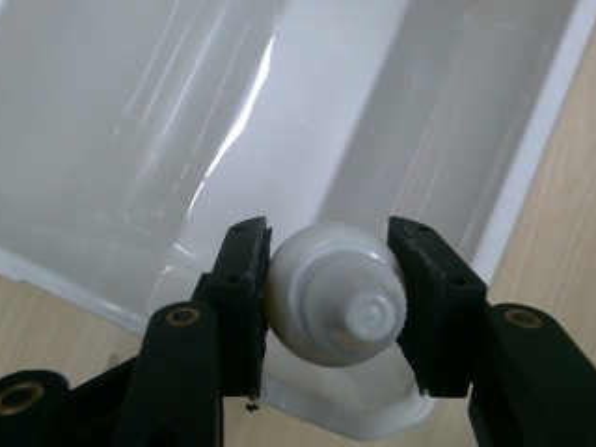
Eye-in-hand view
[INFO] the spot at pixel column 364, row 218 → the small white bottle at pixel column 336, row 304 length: 17.3cm
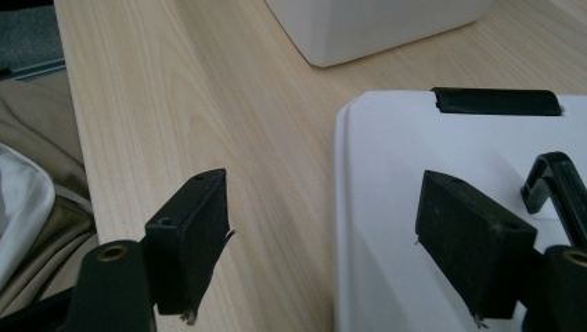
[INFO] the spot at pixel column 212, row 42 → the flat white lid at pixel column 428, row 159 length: 17.9cm
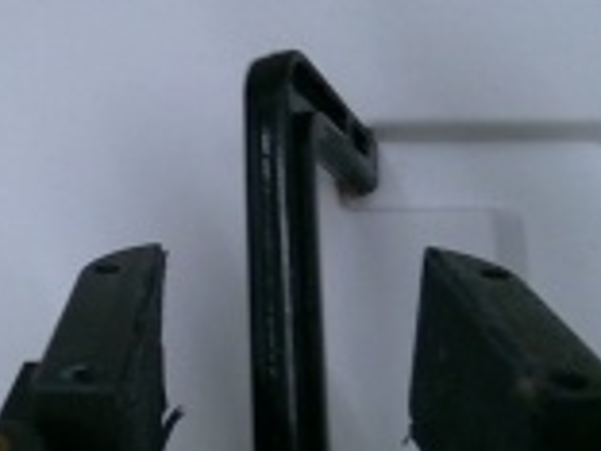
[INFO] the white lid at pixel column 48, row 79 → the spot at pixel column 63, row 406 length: 9.6cm
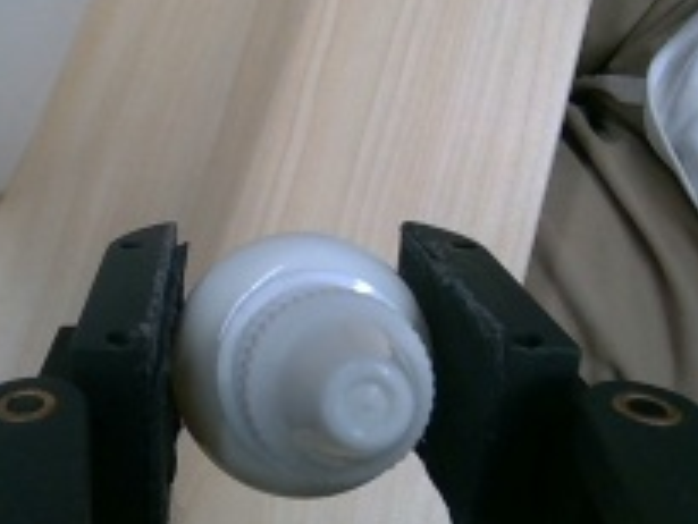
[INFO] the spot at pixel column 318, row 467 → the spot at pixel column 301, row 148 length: 16.8cm
